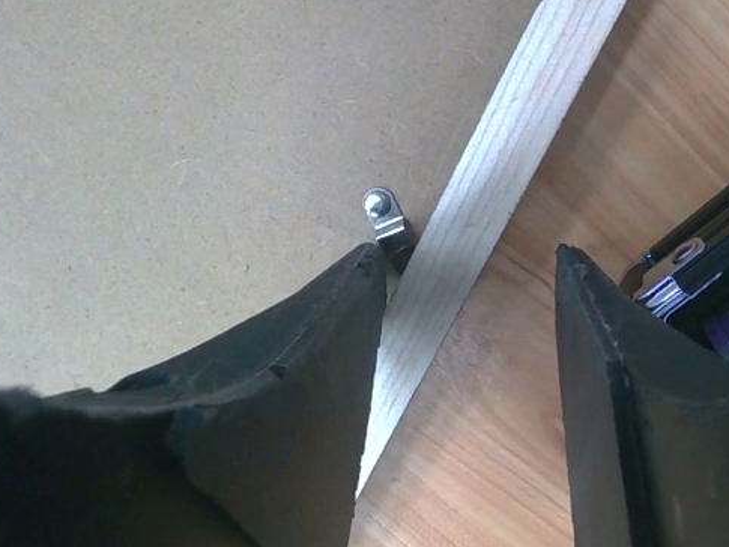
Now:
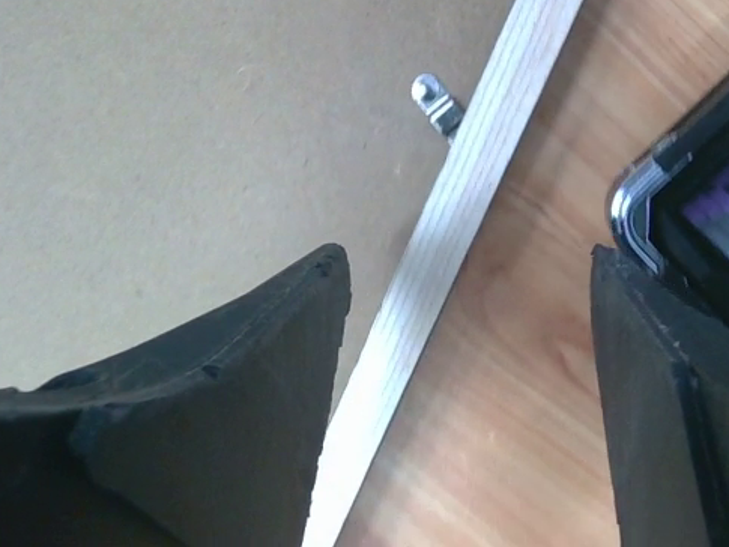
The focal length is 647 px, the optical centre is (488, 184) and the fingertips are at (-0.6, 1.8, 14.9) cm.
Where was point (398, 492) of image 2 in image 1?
[372, 546]
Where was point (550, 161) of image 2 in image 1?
[553, 224]
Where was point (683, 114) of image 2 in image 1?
[714, 193]
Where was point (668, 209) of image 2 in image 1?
[687, 327]
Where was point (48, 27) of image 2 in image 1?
out of view
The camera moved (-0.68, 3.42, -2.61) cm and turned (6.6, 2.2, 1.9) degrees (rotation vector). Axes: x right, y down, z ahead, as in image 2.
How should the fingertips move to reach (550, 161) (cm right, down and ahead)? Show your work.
In image 1: (553, 224)
Lens distortion: small
Without the rotation = (553, 224) rotated by (-6.6, -2.2, -1.9) degrees = (531, 298)
Shift in y = 298 - 161 = 137 px
Pixels from centre = 298 - 184 = 114 px
Depth = (focal length * move down - pixels from centre * move ahead) / shift = (647 * 3.42 - 114 * (-2.61)) / 137 = (2212.74 - (-297.54)) / 137 = 2510.28 / 137 = 18.3 cm
Right of the camera = (x - centre x) * depth / focal length = (550 - 488) * 18.3 / 647 = 1.8 cm
Down from the camera = (y - centre y) * depth / focal length = (161 - 184) * 18.3 / 647 = -0.7 cm
Offset = (right, down, depth) - fingertips = (1.8, -0.7, 18.3) - (-0.6, 1.8, 14.9) = (2.4, -2.5, 3.4) cm
Between the fingers? no
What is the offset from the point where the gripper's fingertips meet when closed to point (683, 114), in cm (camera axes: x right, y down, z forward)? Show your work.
In image 1: (714, 193)
Lens distortion: small
Without the rotation = (714, 193) rotated by (-6.6, -2.2, -1.9) degrees = (689, 260)
Shift in y = 260 - 114 = 146 px
Pixels from centre = 260 - 184 = 76 px
Depth = (focal length * move down - pixels from centre * move ahead) / shift = (647 * 3.42 - 76 * (-2.61)) / 146 = (2212.74 - (-198.36)) / 146 = 2411.1 / 146 = 16.5 cm
Right of the camera = (x - centre x) * depth / focal length = (683 - 488) * 16.5 / 647 = 5.0 cm
Down from the camera = (y - centre y) * depth / focal length = (114 - 184) * 16.5 / 647 = -1.8 cm
Offset = (right, down, depth) - fingertips = (5.0, -1.8, 16.5) - (-0.6, 1.8, 14.9) = (5.6, -3.6, 1.6) cm
Between the fingers? no
